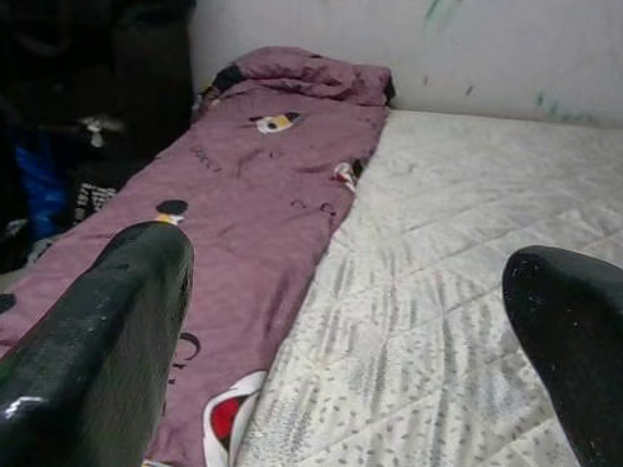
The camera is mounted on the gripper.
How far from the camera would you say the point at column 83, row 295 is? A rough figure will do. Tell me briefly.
Approximately 7 cm.
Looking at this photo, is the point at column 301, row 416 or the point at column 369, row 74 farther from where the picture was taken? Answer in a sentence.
My answer is the point at column 369, row 74.
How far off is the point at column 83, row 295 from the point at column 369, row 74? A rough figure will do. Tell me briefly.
approx 130 cm
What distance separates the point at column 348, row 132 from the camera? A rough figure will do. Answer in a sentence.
I'd say 115 cm.
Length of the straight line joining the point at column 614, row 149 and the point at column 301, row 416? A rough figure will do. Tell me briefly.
102 cm or so.
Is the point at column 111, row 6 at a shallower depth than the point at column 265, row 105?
yes
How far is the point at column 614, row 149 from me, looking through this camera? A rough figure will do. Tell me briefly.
117 cm from the camera.
